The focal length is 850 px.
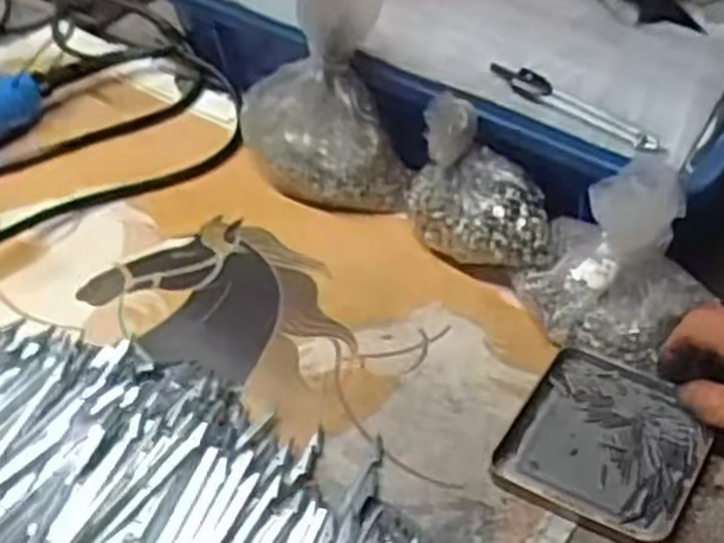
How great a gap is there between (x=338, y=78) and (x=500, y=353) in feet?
0.667

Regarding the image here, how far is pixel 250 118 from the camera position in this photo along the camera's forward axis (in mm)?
604

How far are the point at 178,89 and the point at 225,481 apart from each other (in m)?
0.404

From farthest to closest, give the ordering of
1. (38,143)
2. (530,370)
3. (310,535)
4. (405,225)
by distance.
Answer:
(38,143) > (405,225) > (530,370) > (310,535)

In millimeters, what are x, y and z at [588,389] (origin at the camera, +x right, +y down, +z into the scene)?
(123, 64, 448)

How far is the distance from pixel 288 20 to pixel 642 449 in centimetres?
37.2

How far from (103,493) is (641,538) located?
25.3 centimetres

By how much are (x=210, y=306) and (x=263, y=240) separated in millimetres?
58

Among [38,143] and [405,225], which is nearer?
[405,225]

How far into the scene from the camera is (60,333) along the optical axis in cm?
52.3

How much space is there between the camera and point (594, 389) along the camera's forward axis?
447 mm

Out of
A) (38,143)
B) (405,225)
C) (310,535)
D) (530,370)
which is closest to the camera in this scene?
(310,535)

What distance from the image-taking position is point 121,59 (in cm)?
72.7

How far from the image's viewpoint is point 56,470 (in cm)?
41.9

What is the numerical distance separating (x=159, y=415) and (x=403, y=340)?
13.9 cm

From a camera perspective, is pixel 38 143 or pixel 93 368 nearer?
pixel 93 368

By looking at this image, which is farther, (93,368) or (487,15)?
(487,15)

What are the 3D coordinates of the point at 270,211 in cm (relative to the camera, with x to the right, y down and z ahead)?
(-5.6, -3.5, 58.7)

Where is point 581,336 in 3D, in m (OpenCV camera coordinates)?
(0.122, 0.036, 0.461)

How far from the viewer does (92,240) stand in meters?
0.590

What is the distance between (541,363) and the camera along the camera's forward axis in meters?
0.464

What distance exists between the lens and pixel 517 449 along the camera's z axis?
1.387ft

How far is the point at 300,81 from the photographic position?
570 mm
